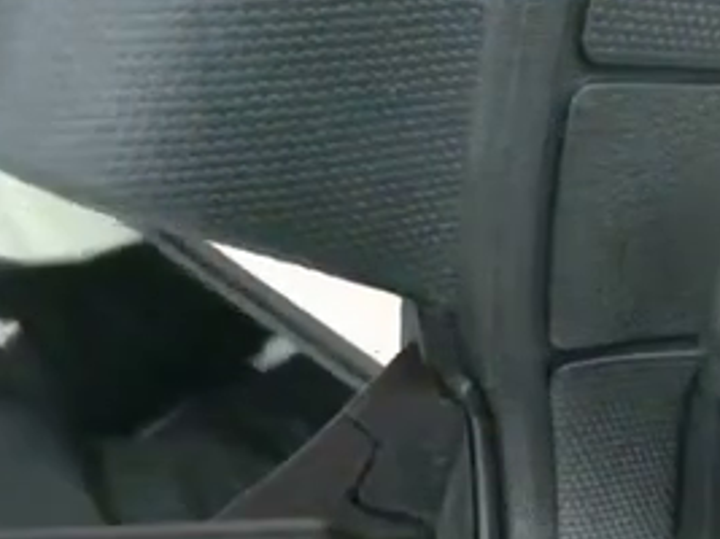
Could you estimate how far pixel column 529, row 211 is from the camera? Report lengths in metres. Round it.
roughly 0.07 metres
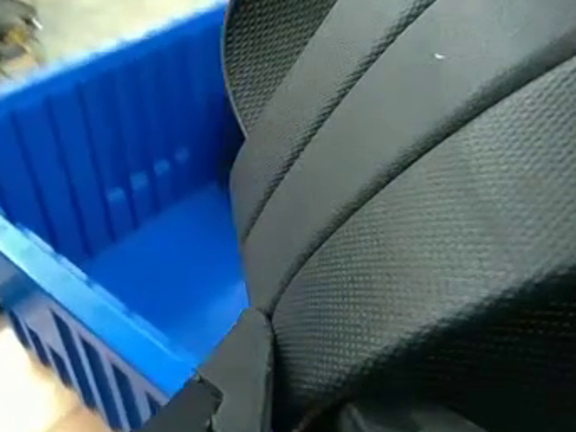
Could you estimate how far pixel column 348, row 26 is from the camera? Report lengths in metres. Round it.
roughly 0.10 metres
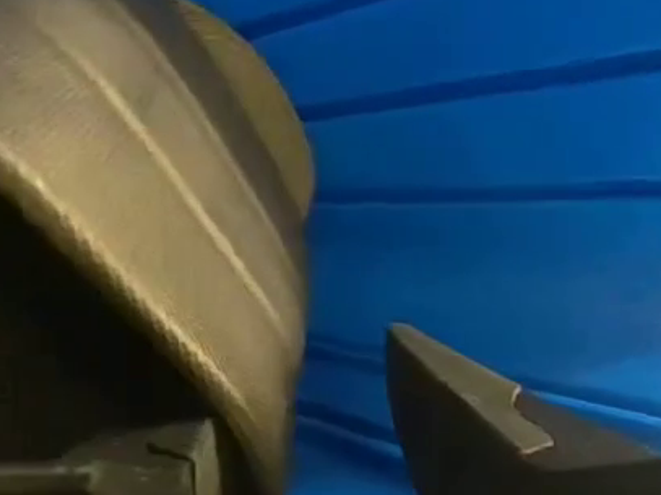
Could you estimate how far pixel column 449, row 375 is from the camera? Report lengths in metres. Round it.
roughly 0.08 metres
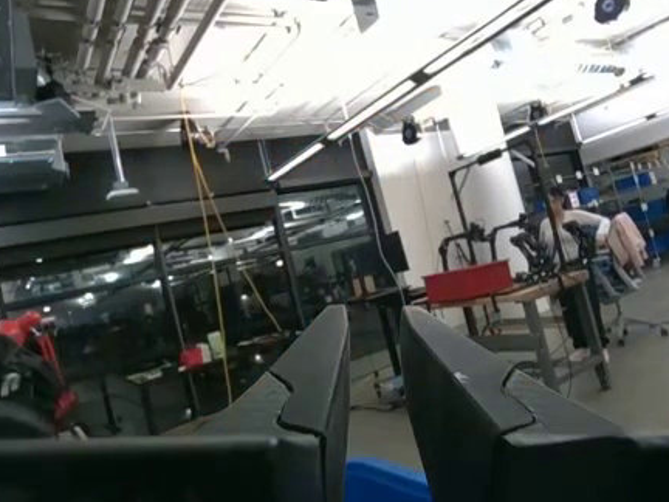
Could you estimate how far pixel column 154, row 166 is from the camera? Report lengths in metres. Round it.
roughly 5.08 metres
